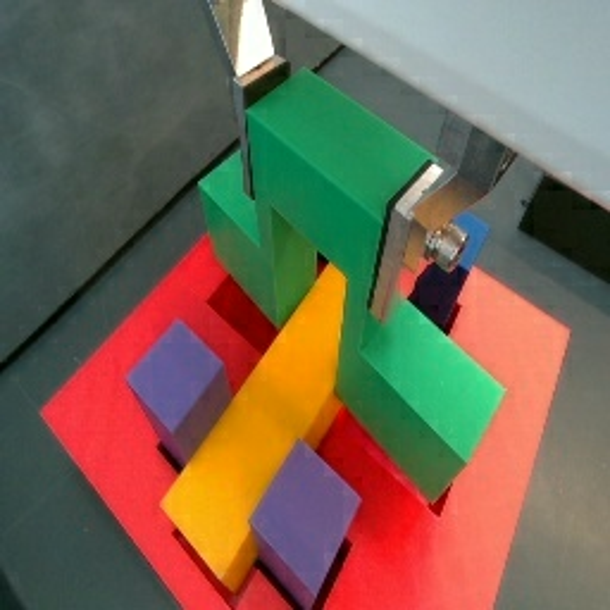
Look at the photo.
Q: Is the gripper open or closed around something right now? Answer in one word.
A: Closed
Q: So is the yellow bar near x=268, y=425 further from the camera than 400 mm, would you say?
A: no
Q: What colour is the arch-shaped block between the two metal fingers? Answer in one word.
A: Green
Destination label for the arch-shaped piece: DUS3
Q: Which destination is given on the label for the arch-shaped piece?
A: The label gives the destination as DUS3.
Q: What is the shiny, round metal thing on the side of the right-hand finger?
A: It looks like the head of a bolt or screw.
